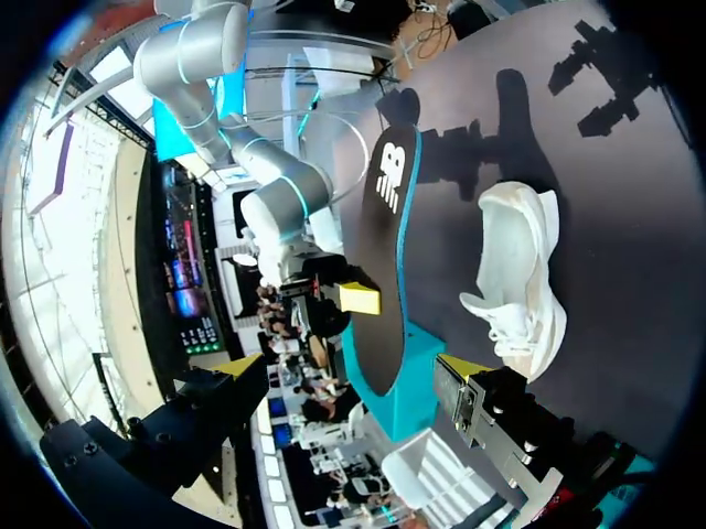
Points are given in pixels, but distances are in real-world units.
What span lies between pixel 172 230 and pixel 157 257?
92.4 cm

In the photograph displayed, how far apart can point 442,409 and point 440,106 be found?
0.726 m

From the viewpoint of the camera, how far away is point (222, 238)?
651.0cm

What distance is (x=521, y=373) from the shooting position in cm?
24.0

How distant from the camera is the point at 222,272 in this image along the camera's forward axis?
21.459 feet

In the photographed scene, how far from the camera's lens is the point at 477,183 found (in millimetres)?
343

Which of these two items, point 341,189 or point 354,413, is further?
point 354,413

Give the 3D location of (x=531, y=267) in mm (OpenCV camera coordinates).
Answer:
(250, -4, 254)

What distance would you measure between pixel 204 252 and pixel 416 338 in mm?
7420

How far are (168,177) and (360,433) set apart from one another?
333.99 inches

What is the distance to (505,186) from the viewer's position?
0.703ft

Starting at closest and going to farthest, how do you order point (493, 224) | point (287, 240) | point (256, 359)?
point (256, 359) → point (493, 224) → point (287, 240)

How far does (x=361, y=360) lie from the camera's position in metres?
0.251

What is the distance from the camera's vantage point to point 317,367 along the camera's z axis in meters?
2.207

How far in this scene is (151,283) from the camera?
463.9 centimetres

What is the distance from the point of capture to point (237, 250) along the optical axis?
22.334ft

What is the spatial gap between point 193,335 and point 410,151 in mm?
8157

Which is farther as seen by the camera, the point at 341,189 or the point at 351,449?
the point at 351,449

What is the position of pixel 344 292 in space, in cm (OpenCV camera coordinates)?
(-0.6, 2.1, 22.0)

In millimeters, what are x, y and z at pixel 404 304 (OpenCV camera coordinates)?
(42, 27, 178)

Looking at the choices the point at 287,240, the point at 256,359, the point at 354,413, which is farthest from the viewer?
the point at 354,413

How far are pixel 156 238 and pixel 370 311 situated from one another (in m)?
7.402

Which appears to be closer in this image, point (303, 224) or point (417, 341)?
point (303, 224)
